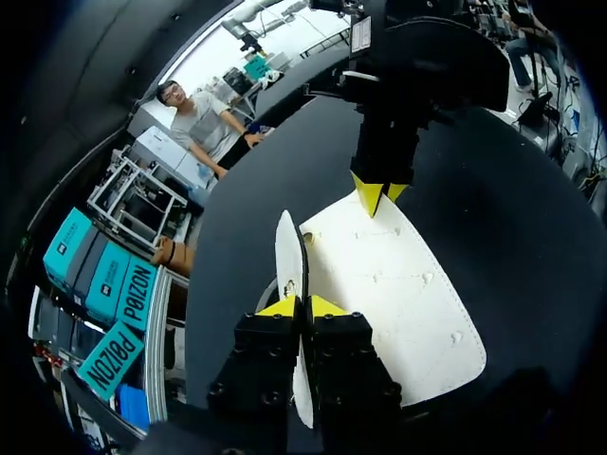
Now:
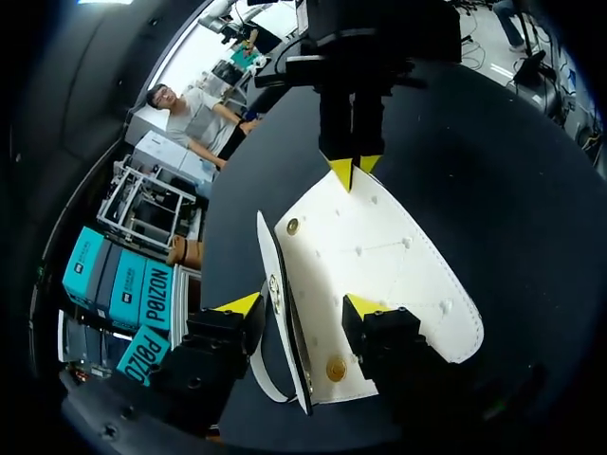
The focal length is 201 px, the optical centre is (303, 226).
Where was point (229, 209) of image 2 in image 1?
[227, 218]
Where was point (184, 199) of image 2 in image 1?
[175, 201]
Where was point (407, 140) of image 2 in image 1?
[427, 173]
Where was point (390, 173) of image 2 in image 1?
[411, 205]
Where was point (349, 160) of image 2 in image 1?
[380, 186]
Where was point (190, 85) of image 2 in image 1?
[199, 88]
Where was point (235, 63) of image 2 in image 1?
[247, 74]
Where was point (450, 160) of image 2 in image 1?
[467, 197]
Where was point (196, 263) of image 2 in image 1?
[181, 268]
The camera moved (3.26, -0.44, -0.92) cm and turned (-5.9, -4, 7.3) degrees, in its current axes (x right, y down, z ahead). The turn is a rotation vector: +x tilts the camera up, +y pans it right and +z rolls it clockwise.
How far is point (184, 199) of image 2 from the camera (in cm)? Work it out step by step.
Same point in image 1: (175, 201)
Lens distortion: too large to triangulate
Depth ≈ 337.4 cm
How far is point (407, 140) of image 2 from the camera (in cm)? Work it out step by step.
Same point in image 1: (427, 173)
Lens distortion: too large to triangulate
Depth ≈ 19.2 cm
